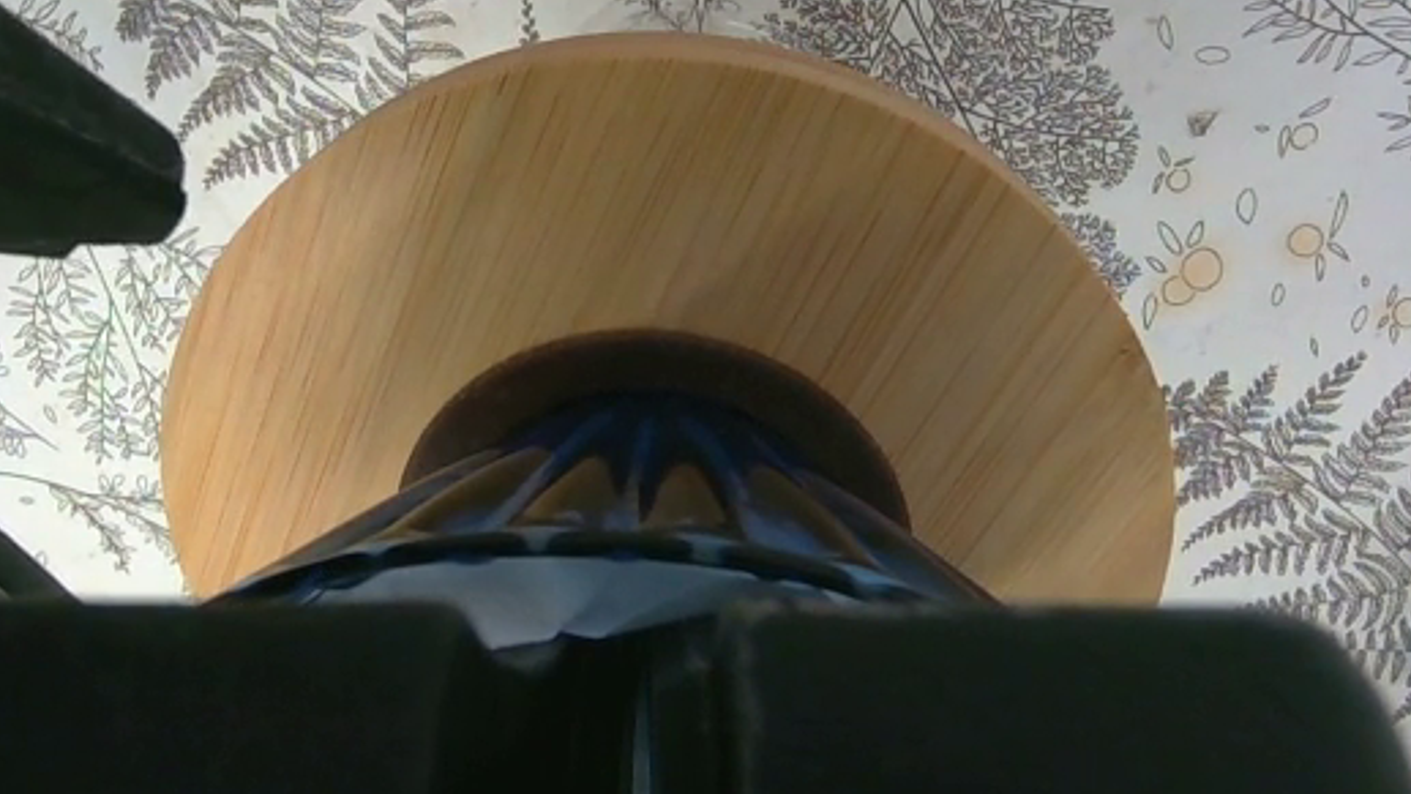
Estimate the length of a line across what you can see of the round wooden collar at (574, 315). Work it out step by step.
Physical size ≈ 10.3 cm
Edges: (193, 312), (1127, 321)
Size in the image = √((1127 - 193)² + (321 - 312)²) = 934 px
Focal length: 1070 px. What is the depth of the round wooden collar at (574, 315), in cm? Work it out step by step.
Distance from the camera = focal length · physical size / size in the image = 1070 · 10.3 / 934 = 11.8 cm
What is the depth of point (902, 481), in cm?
12.2
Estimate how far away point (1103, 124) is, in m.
0.25
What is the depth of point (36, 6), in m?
0.26
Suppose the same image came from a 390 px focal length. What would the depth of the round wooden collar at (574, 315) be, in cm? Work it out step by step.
Distance from the camera = focal length · physical size / size in the image = 390 · 10.3 / 934 = 4.3 cm
